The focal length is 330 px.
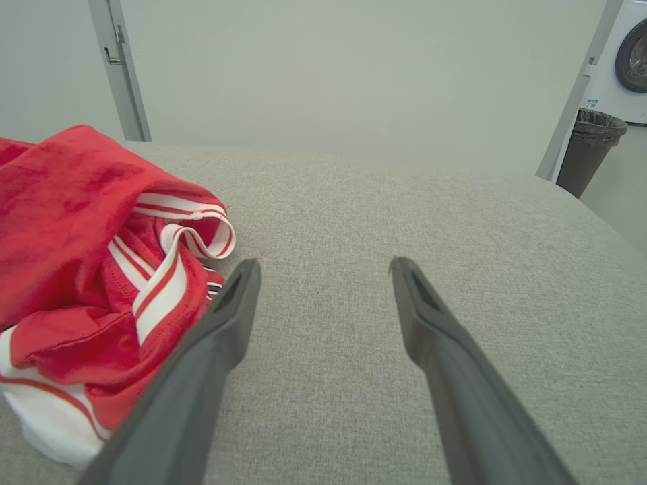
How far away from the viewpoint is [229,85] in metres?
0.689

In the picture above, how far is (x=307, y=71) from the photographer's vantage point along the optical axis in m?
0.662

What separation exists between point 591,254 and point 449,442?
0.328 meters

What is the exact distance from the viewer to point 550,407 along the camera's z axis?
18.6cm

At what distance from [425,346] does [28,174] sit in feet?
0.737

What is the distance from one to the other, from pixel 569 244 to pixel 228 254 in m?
0.313

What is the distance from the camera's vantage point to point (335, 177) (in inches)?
15.38

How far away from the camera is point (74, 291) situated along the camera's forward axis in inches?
6.72

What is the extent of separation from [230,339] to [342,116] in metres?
0.692

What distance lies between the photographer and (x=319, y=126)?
72.0 centimetres

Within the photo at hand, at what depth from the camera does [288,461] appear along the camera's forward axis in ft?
0.532

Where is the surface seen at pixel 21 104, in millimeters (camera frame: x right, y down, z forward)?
(-715, -329, 743)

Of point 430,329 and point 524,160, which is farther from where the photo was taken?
point 524,160

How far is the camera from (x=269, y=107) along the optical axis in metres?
0.707

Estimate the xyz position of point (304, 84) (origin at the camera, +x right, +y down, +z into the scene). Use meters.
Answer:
(-0.039, -0.322, 0.675)

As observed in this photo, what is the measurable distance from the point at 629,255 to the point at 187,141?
31.41 inches

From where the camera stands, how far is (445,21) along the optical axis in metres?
0.591

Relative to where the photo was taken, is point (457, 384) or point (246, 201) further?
point (246, 201)

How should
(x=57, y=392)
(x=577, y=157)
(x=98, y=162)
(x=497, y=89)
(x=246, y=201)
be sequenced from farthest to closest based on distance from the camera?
(x=577, y=157) > (x=497, y=89) > (x=246, y=201) > (x=98, y=162) > (x=57, y=392)

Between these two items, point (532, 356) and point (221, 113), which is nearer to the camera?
point (532, 356)

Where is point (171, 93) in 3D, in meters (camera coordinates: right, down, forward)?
(-0.331, -0.325, 0.712)

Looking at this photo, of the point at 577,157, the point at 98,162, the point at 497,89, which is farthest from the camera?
the point at 577,157

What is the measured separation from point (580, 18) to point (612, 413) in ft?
2.235
